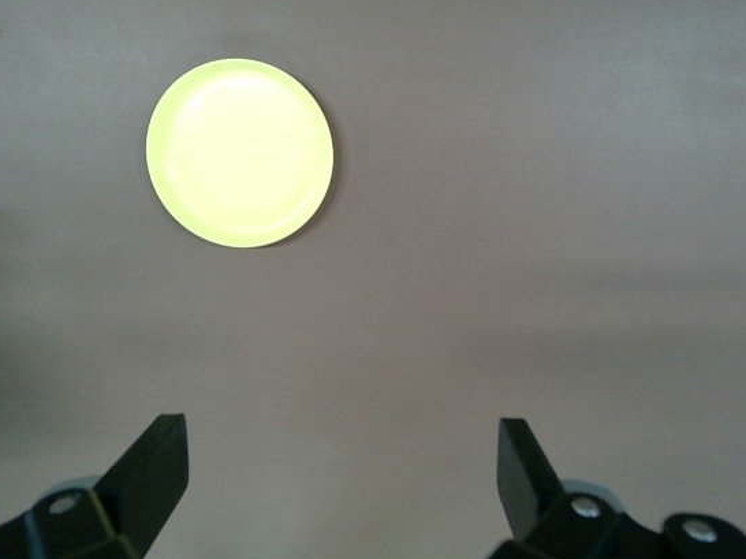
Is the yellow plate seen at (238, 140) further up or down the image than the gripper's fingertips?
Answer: Up.
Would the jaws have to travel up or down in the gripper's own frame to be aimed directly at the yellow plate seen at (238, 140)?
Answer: Up.
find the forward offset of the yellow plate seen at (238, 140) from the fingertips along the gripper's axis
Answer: ~38.3 cm.
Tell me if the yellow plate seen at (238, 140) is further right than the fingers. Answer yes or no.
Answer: No.
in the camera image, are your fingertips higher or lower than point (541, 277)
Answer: Lower.
